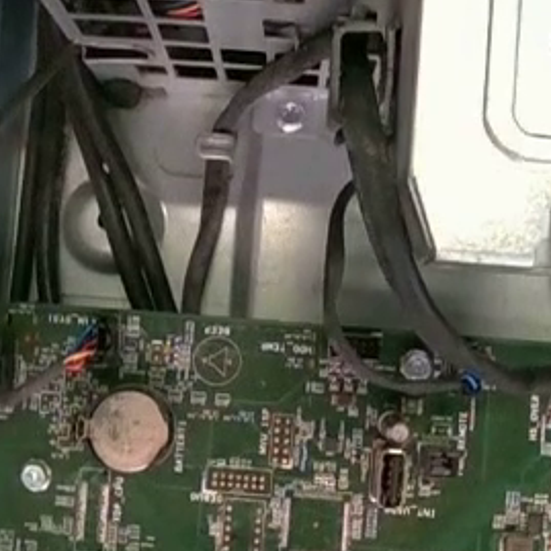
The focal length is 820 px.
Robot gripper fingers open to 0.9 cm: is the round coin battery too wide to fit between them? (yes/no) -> yes
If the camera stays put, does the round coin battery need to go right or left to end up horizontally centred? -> right
